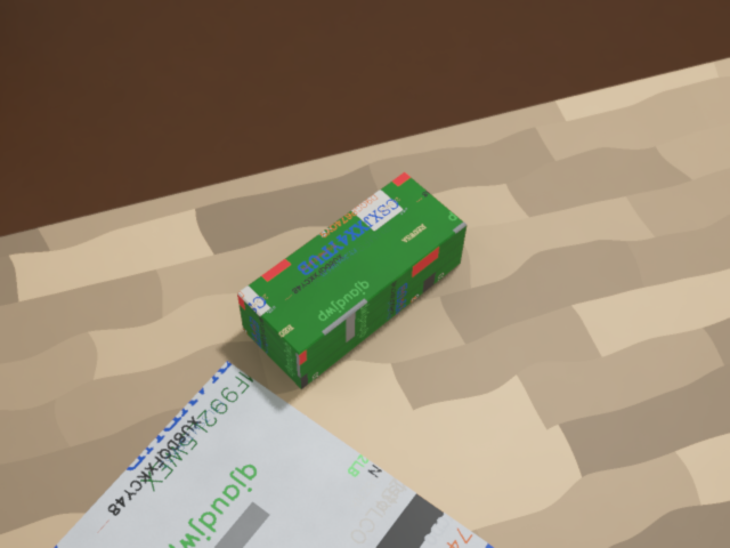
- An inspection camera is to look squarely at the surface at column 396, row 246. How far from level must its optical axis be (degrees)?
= 90
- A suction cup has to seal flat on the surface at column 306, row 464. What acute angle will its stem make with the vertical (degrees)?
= 0
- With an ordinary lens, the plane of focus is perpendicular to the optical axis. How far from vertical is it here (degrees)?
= 57
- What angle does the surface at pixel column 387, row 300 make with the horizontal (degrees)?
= 90
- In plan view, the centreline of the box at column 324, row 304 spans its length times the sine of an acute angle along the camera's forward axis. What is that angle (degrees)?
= 43
